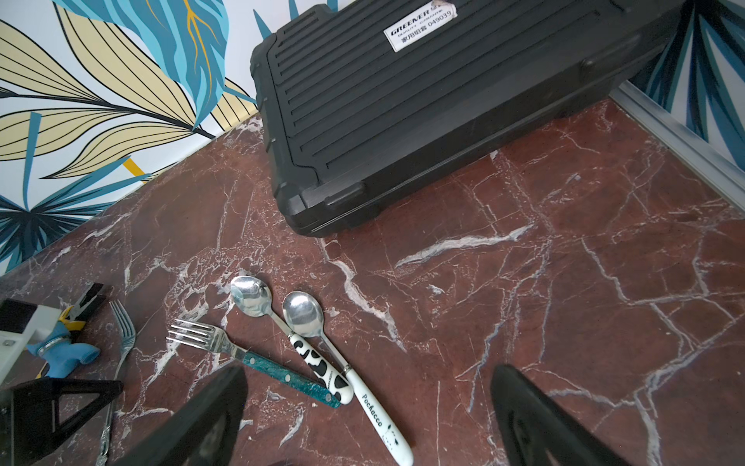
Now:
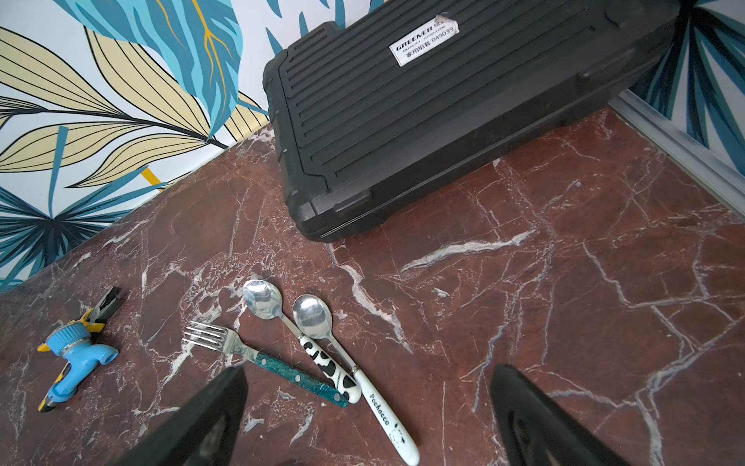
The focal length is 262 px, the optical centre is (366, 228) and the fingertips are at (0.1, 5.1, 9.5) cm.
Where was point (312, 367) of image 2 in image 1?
[302, 366]
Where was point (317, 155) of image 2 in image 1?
[307, 145]
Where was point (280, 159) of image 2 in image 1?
[268, 149]
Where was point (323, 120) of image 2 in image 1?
[313, 109]
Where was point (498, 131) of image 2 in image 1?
[496, 121]
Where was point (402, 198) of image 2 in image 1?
[397, 191]
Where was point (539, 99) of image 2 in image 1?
[540, 88]
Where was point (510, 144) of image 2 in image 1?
[509, 135]
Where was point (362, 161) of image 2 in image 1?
[355, 152]
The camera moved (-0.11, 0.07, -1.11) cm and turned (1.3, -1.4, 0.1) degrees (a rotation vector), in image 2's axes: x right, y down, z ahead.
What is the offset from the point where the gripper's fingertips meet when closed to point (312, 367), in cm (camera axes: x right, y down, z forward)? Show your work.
Match in image 1: (302, 366)
Lens distortion: small
Corrected for the turn = (302, 366) rotated by (-1.3, 1.4, -0.1) degrees = (308, 373)
Parallax in y = 373 - 367 = 6 px, too small to triangulate
Depth: about 27.3 cm
Right of the camera: about -5.6 cm
Down from the camera: about 13.5 cm
From the fingertips = (right, down, depth) - fingertips = (-5.6, 13.5, 27.3) - (0.1, 5.1, 9.5) = (-5.7, 8.4, 17.8) cm
Between the fingers? no
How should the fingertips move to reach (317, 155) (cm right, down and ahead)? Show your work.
Match in image 1: (307, 145)
Lens distortion: small
Corrected for the turn = (307, 145) rotated by (-1.3, 1.4, -0.1) degrees = (314, 152)
Parallax in x = 314 - 317 = -3 px, too small to triangulate
Depth: about 27.3 cm
Right of the camera: about -5.1 cm
Down from the camera: about -7.2 cm
From the fingertips = (right, down, depth) - fingertips = (-5.1, -7.2, 27.3) - (0.1, 5.1, 9.5) = (-5.2, -12.3, 17.8) cm
Between the fingers? no
